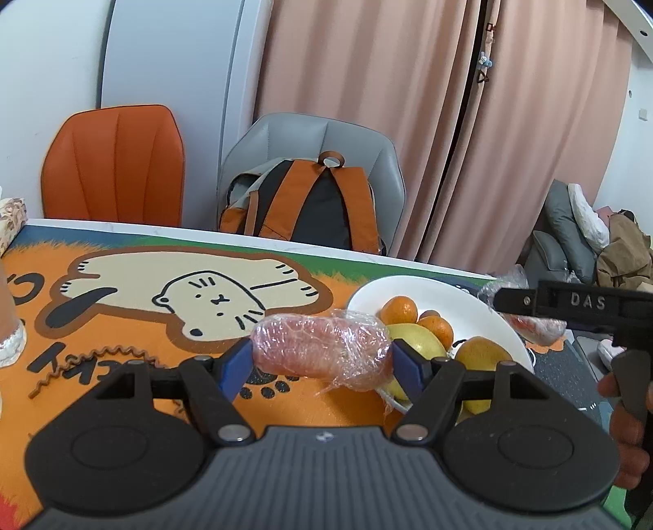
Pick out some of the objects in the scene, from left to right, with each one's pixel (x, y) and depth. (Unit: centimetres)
1. orange chair: [125, 164], 75.5 cm
2. gray chair: [282, 135], 75.0 cm
3. orange black backpack: [325, 202], 67.4 cm
4. pink curtain: [398, 69], 116.9 cm
5. orange fruit: [399, 309], 29.2 cm
6. yellow green pear: [419, 338], 21.7 cm
7. orange fruit: [441, 328], 27.1 cm
8. white plate: [468, 317], 32.8 cm
9. yellow green pear: [478, 353], 22.9 cm
10. gray armchair: [556, 246], 156.9 cm

